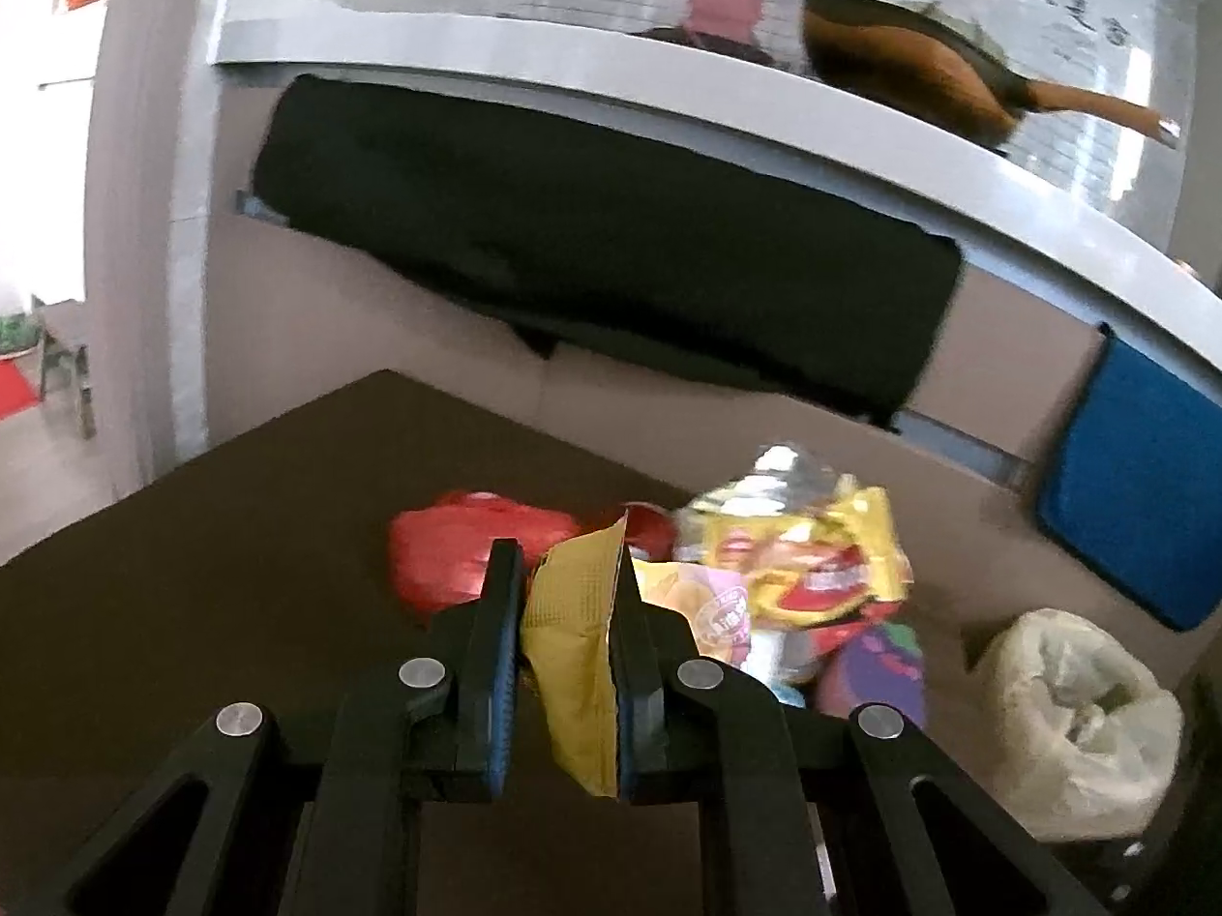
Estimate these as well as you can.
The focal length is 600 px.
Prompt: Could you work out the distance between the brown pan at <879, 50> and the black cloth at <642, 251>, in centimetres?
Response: The distance is about 36.8 cm.

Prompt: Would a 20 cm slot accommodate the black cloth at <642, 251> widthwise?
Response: Yes

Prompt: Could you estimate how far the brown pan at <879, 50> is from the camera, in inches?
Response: I'd say 18.5 in.

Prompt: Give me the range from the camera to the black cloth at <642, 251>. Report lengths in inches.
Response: 17.2 in or so.

